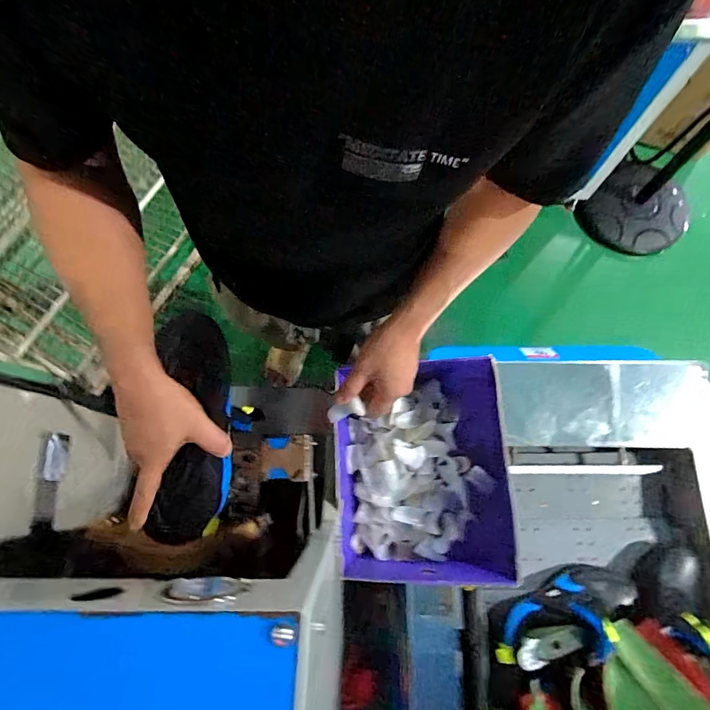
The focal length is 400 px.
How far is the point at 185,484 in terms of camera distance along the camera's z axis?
0.449 m

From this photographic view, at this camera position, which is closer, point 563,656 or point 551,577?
point 563,656

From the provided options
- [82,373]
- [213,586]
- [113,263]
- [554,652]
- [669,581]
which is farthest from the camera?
[82,373]

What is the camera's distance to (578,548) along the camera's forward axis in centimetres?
73.0

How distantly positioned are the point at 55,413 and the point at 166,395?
95.4 centimetres

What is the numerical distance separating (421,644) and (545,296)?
4.504 feet

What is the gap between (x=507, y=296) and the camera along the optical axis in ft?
5.337

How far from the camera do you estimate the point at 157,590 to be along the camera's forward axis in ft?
0.843

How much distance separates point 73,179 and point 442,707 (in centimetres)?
86.5

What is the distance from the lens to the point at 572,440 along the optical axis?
2.374ft

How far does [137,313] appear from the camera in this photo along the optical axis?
16.40 inches

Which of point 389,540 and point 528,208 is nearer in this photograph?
point 528,208

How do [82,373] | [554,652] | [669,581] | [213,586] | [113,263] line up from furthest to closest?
[82,373]
[669,581]
[554,652]
[113,263]
[213,586]

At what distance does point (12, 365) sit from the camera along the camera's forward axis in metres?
1.045

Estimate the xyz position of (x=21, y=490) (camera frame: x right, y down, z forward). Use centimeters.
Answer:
(-81.9, 33.4, 98.4)

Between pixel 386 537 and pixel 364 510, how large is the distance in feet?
0.183

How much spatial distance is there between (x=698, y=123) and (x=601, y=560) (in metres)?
1.429

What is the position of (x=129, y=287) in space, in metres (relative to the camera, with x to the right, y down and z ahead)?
(-0.231, -0.069, 0.414)

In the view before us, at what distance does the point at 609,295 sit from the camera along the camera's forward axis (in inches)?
64.80

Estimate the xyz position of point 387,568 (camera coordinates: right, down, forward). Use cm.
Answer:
(5.3, 34.3, 63.4)

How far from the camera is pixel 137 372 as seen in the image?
405 mm

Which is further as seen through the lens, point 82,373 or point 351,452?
point 82,373

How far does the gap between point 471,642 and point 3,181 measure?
1448 mm
